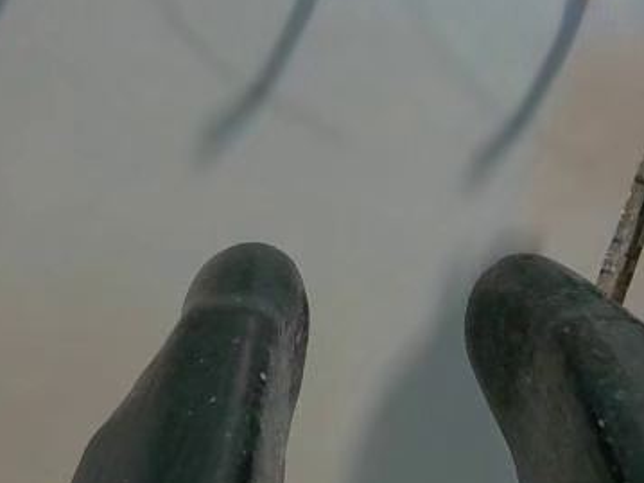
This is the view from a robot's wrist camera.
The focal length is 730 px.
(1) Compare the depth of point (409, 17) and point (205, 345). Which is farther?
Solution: Point (409, 17)
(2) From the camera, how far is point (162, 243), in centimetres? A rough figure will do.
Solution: About 17 cm
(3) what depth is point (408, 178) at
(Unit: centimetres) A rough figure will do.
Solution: About 17 cm
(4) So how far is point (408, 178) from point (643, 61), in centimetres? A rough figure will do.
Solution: About 6 cm
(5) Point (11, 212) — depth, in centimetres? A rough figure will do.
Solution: About 16 cm
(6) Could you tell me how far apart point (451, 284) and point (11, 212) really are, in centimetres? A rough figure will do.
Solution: About 10 cm
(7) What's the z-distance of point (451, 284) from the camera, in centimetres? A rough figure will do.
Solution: About 18 cm
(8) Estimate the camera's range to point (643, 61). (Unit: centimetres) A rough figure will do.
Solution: About 17 cm
